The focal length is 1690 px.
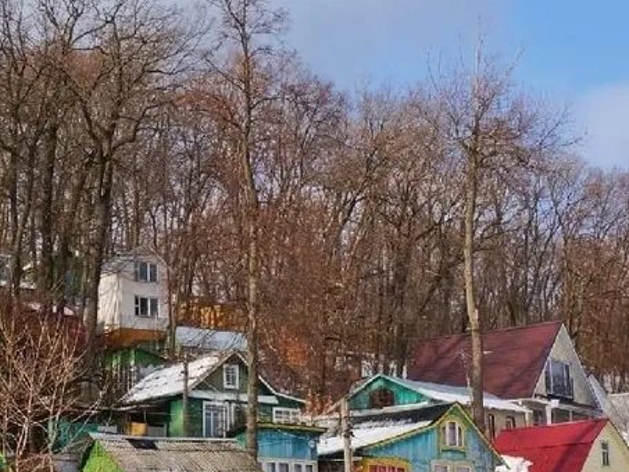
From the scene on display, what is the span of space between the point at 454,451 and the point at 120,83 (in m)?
18.0

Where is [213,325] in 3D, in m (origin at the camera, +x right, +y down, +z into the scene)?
(-4.64, 4.10, 77.38)

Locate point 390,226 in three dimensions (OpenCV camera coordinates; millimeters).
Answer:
(3517, -413, 79745)

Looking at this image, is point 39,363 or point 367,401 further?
point 367,401

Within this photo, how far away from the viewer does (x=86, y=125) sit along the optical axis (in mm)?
64044

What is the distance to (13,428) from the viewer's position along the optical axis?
2029 inches

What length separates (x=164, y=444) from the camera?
50.5 metres

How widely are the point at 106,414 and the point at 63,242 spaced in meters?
8.52

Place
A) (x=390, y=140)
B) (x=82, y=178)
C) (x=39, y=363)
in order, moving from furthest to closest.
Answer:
(x=390, y=140) → (x=82, y=178) → (x=39, y=363)

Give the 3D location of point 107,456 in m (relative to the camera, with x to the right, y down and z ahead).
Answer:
(-6.11, 6.52, 49.63)

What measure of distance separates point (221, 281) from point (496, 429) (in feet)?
48.8

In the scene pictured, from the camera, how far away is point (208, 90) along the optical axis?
61445 millimetres

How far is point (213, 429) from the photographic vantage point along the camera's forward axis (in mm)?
60078

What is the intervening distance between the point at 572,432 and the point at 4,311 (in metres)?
22.8

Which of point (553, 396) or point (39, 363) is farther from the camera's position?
point (553, 396)

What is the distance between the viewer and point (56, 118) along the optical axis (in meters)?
63.5

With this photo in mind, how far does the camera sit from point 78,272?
72743mm

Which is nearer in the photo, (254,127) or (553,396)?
(254,127)

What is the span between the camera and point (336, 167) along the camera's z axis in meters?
75.8

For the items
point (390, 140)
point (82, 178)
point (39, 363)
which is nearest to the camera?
point (39, 363)

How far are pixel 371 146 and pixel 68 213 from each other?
50.6ft

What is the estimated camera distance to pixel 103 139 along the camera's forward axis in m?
62.9

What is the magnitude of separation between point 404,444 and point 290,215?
42.0ft
